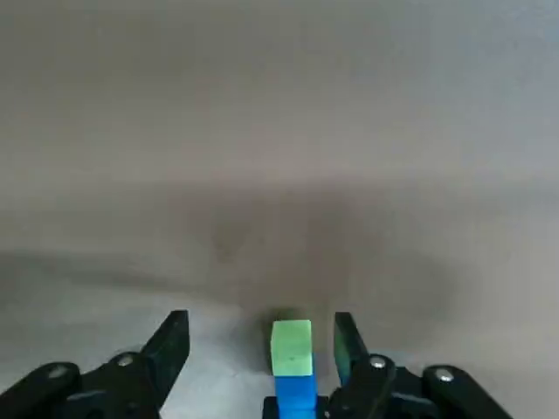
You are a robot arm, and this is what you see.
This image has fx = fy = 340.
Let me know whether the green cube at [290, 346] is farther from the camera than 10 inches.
no
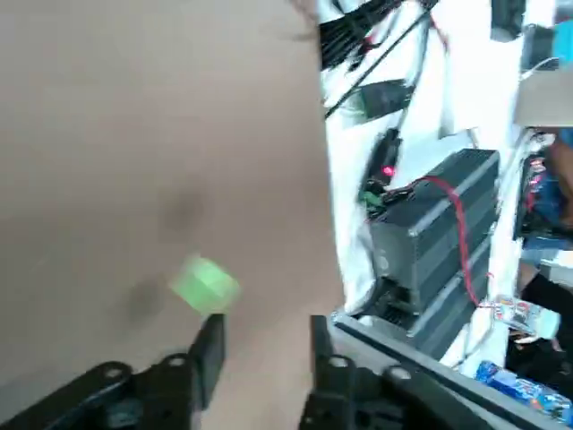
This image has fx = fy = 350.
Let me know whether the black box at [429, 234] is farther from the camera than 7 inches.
yes
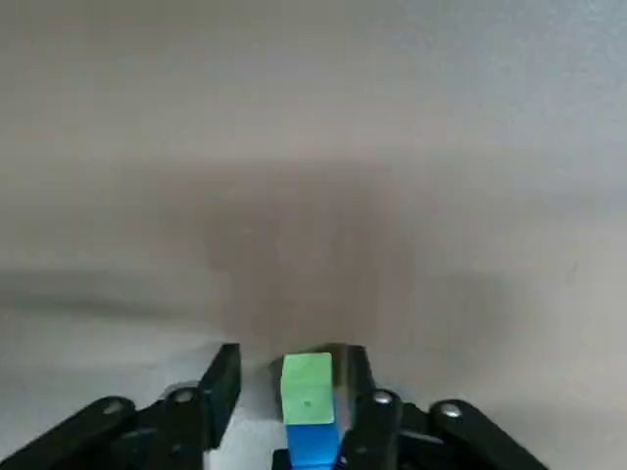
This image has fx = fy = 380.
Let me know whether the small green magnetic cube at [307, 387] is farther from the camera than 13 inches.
no
